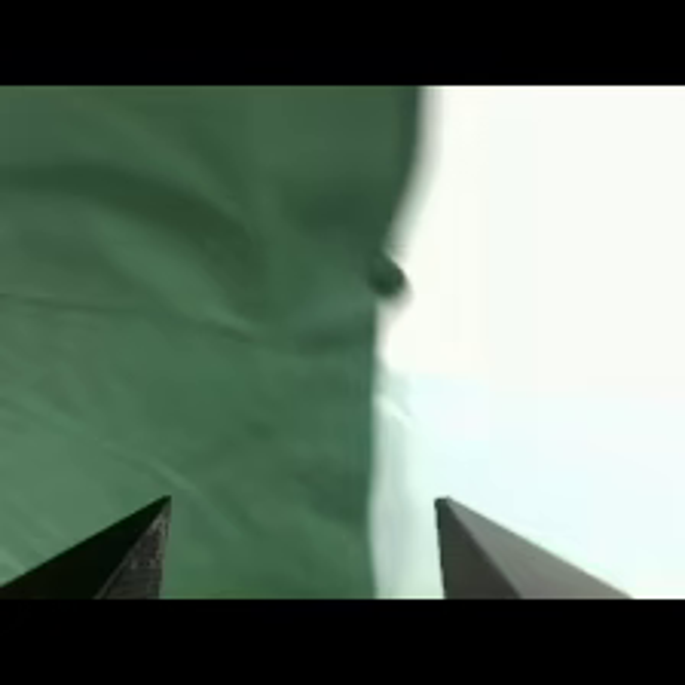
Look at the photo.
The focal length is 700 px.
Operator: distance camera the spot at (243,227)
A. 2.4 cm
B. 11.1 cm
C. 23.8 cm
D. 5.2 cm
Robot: C. 23.8 cm
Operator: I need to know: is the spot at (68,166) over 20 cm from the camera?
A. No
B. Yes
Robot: B. Yes
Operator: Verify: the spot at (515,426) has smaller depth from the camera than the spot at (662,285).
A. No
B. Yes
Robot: A. No
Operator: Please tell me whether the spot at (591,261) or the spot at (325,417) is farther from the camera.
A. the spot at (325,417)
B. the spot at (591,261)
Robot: A. the spot at (325,417)
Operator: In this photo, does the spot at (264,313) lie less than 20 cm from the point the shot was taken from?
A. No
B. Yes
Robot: A. No
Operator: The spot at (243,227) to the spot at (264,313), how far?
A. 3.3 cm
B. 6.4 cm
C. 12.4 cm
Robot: A. 3.3 cm
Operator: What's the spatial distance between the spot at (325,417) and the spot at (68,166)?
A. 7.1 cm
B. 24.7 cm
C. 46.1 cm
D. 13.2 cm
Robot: D. 13.2 cm
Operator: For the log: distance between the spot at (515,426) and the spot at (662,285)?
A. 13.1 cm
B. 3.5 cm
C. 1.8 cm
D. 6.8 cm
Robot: D. 6.8 cm
